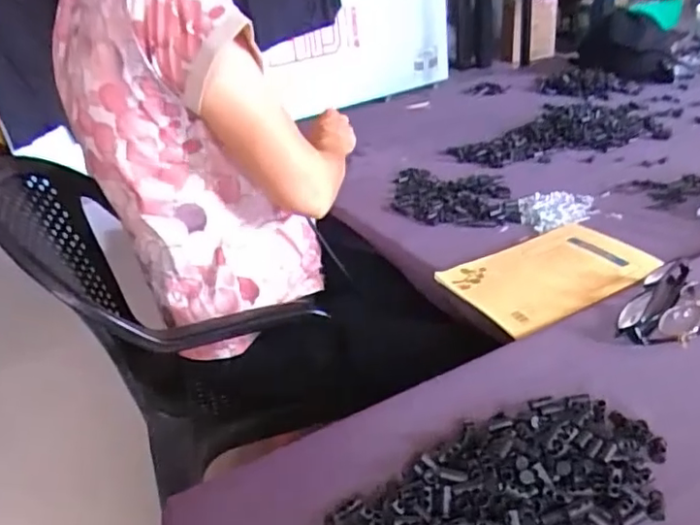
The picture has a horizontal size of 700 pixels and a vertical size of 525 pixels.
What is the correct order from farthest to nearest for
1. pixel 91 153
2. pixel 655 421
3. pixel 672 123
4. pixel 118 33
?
pixel 672 123 > pixel 91 153 > pixel 118 33 > pixel 655 421

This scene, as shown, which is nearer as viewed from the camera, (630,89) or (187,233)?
(187,233)

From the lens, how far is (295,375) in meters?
0.845

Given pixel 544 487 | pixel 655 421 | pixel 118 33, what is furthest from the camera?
pixel 118 33

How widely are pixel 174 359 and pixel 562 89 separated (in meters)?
1.056

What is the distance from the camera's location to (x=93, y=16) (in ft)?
2.230

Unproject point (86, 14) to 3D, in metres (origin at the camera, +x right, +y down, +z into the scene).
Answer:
(-0.290, -0.273, 0.685)

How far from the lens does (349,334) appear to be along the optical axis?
82.4 cm

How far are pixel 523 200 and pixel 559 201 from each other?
0.050 m

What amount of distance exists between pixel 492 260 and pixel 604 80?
84.3 cm

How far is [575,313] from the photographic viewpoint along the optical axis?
0.580 m

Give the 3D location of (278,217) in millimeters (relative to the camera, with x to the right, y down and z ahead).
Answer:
(-97, -60, 828)

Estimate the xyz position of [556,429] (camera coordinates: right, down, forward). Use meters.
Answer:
(0.149, 0.120, 0.424)

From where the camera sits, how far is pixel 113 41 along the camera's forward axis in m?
0.683

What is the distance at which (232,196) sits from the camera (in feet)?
2.537

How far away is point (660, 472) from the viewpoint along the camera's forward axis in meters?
0.397

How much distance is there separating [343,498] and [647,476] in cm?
20.4

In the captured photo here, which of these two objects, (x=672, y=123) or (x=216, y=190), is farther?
(x=672, y=123)

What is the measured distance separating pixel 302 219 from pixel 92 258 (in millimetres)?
322

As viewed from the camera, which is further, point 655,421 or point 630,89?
point 630,89

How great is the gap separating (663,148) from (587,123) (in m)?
0.136

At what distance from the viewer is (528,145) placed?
3.452 ft

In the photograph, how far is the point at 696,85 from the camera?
4.211ft
